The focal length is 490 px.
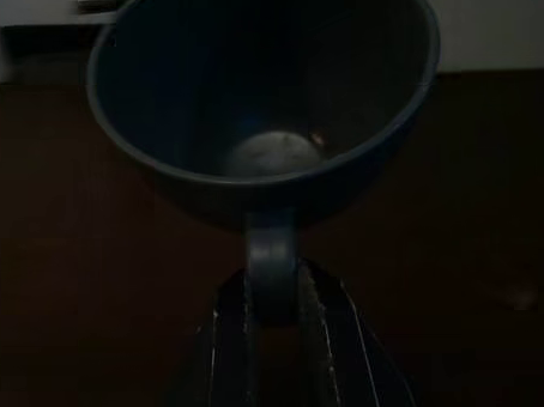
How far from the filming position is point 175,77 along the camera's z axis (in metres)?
0.17

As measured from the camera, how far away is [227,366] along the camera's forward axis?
74 millimetres

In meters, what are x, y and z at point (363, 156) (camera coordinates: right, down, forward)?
(0.019, -0.010, 0.105)

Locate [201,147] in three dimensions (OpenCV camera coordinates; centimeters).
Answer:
(-2.6, -2.0, 18.0)

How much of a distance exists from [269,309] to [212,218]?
1.16 inches

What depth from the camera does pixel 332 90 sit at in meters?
0.18

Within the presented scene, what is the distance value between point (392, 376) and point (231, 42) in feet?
0.42

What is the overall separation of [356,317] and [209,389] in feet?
0.10

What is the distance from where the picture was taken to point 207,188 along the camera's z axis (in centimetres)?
10.6

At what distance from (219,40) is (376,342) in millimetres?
122

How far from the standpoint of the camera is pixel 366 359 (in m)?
0.08

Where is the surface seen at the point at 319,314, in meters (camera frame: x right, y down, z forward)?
(0.008, 0.020, 0.089)

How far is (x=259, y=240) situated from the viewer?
11.0cm

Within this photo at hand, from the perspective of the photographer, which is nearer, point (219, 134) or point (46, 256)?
point (219, 134)

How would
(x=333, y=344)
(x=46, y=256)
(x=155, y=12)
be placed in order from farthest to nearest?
(x=46, y=256)
(x=155, y=12)
(x=333, y=344)

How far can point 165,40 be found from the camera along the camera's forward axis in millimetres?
158

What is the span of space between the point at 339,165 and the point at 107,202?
33.6cm

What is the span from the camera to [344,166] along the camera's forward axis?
0.347 feet

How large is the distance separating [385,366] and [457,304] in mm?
284

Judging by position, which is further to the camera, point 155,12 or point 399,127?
point 155,12

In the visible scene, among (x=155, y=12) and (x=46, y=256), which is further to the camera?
(x=46, y=256)

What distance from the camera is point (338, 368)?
0.08 meters

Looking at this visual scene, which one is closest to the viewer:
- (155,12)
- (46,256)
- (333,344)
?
(333,344)
